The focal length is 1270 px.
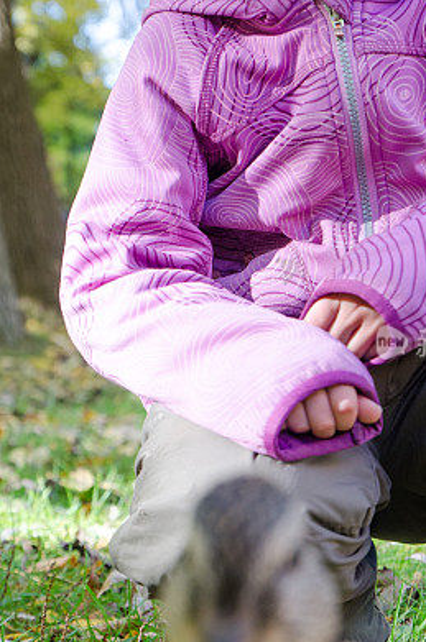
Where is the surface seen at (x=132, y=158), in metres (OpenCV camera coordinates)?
(-0.17, -0.35, 2.73)

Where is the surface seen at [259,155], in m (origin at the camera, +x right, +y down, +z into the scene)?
(0.10, -0.37, 2.80)

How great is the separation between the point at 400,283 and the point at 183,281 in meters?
0.44

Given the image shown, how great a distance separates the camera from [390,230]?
8.51ft

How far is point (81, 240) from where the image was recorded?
267cm

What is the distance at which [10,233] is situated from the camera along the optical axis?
11.7 m

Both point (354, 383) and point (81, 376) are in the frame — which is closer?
point (354, 383)

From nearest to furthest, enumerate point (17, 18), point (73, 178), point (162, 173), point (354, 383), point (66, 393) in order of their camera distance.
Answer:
point (354, 383) → point (162, 173) → point (66, 393) → point (17, 18) → point (73, 178)

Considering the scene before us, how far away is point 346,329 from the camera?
98.8 inches

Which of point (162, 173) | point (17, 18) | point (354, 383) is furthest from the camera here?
point (17, 18)

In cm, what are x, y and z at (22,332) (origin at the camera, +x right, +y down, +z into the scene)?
(-137, 8, 908)

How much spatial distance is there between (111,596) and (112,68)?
776 inches

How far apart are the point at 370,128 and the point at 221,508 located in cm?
156

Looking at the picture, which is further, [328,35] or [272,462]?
[328,35]

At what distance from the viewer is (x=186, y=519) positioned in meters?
2.30

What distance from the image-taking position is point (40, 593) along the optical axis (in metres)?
3.15

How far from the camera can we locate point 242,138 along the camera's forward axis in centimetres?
279

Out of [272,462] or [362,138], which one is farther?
[362,138]

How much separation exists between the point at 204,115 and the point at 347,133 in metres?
0.31

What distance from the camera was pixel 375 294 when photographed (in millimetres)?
2487

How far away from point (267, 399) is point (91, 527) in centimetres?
164

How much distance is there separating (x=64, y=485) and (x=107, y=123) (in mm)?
1697

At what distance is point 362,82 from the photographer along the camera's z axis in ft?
8.92
